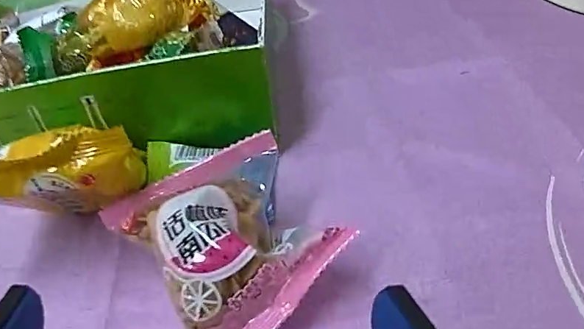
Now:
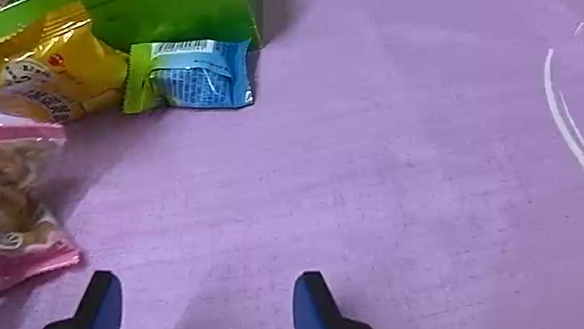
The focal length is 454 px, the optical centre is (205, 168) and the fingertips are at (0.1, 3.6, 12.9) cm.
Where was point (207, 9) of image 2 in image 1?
[230, 111]
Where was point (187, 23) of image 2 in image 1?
[209, 124]
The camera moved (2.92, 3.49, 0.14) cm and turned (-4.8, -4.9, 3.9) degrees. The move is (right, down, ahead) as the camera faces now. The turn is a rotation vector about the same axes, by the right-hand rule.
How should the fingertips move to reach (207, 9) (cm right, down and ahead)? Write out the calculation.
Match in image 1: (230, 111)
Lens distortion: too large to triangulate
Depth ≈ 22.4 cm
Right of the camera ≈ 0.1 cm
Down from the camera ≈ -8.2 cm
From the fingertips = (right, down, depth) − fingertips = (0.1, -8.2, 22.4) − (0.1, 3.6, 12.9) = (0.0, -11.8, 9.5) cm
Between the fingers? no
